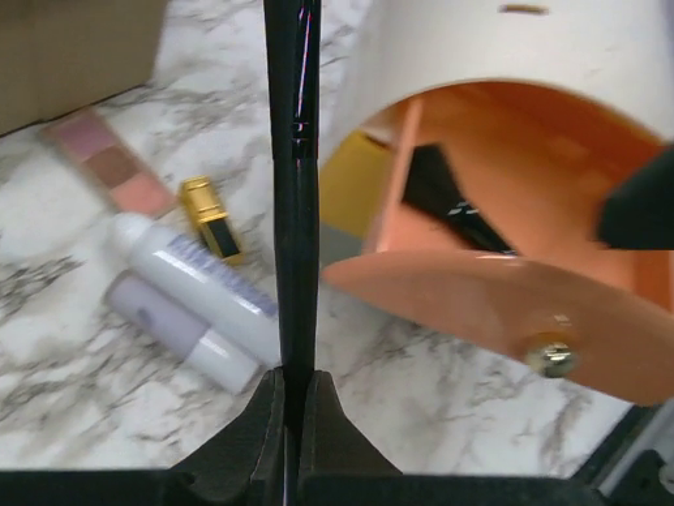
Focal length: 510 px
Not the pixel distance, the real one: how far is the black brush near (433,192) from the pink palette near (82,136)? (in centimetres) About 29.1 cm.
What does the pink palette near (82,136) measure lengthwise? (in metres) About 0.107 m.
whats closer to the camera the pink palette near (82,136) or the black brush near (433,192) The black brush.
